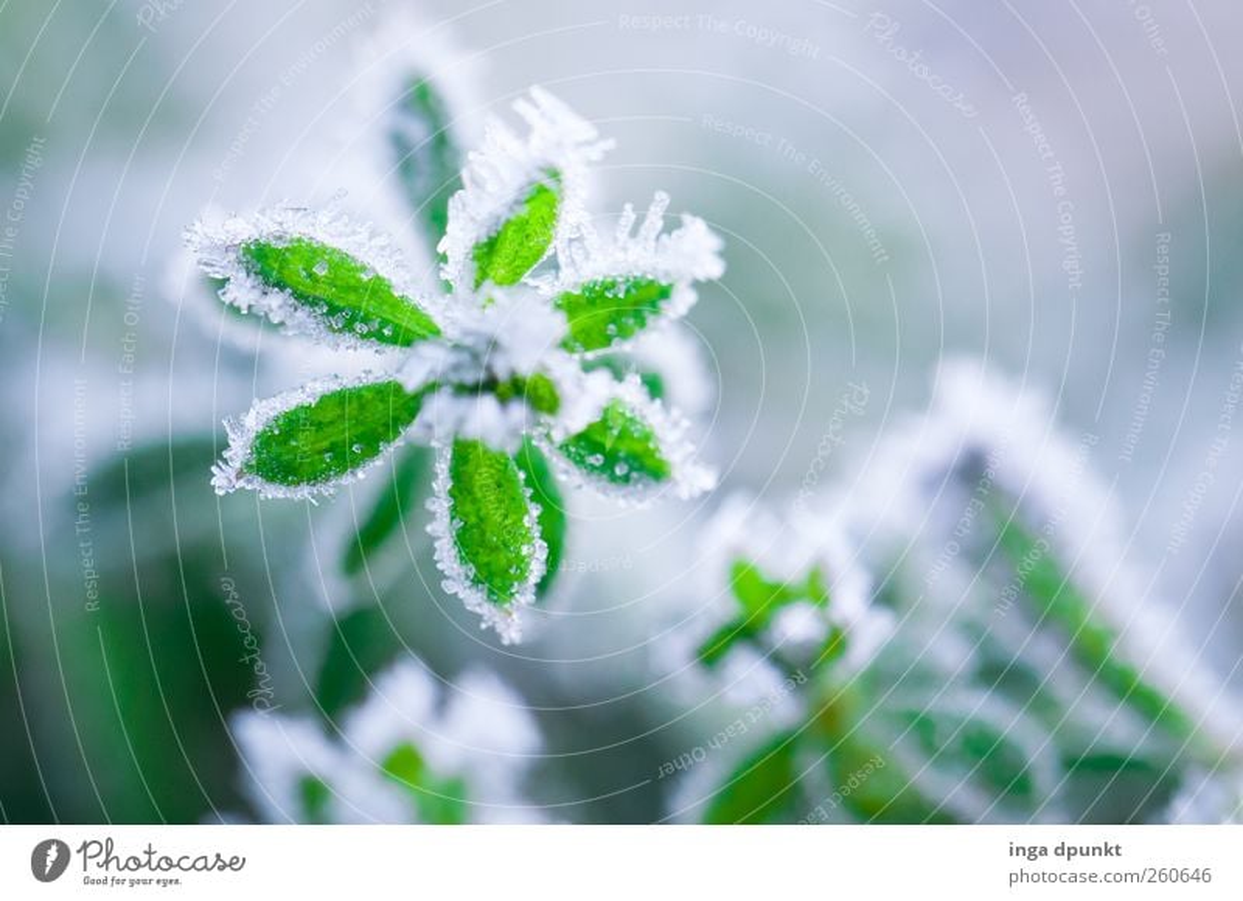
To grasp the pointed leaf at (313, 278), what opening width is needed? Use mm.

9 mm

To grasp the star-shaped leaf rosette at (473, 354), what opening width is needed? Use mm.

39 mm

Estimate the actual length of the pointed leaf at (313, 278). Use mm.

20 mm

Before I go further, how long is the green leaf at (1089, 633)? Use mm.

28 mm

